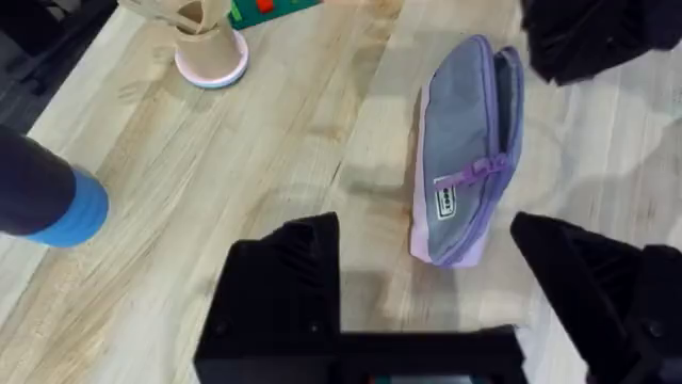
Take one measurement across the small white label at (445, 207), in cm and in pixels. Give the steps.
Real size ≈ 2.7 cm
Edges: (445, 188), (445, 219)
Apparent size = 219 - 188 = 31 px
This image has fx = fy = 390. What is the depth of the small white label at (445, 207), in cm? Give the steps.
Distance from the camera = focal length × real size / apparent size = 390 × 2.7 / 31 = 34.0 cm
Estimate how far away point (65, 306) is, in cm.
35.9
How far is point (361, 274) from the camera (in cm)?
38.4
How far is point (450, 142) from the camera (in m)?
0.364
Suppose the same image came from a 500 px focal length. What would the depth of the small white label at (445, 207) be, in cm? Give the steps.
Distance from the camera = focal length × real size / apparent size = 500 × 2.7 / 31 = 43.5 cm
